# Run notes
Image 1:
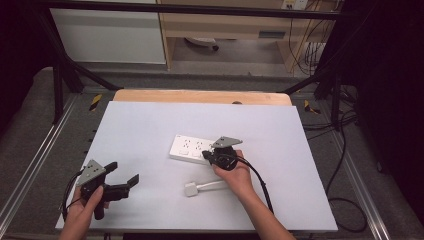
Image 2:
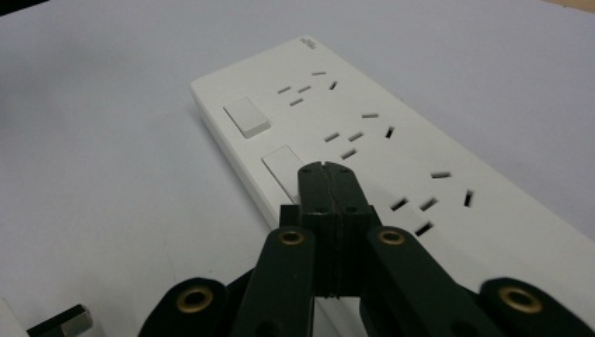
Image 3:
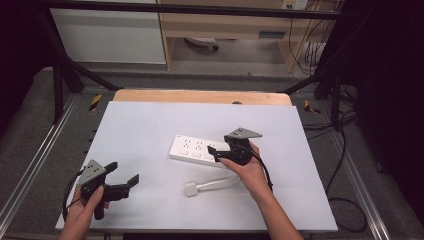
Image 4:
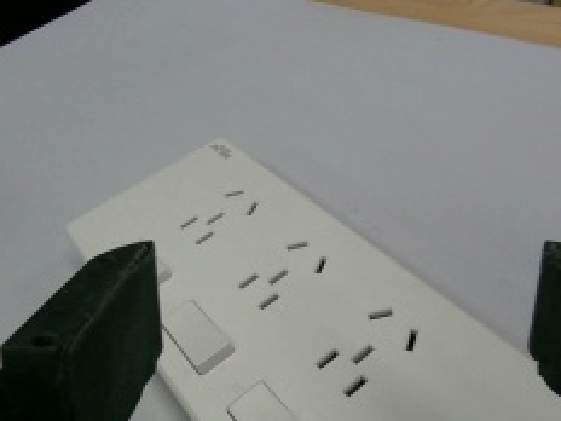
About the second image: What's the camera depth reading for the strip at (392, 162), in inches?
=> 5.0 in
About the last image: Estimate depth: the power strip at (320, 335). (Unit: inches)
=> 6.5 in
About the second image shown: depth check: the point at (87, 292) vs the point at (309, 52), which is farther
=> the point at (309, 52)
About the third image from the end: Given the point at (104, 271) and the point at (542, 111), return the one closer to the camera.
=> the point at (104, 271)
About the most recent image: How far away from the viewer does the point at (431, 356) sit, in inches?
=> 6.0 in
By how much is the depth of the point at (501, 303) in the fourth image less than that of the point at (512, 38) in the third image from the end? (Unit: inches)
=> 1.1 in
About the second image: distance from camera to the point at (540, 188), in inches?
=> 5.6 in
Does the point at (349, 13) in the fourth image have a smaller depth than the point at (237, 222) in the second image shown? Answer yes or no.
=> no
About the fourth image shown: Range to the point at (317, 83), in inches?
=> 12.9 in
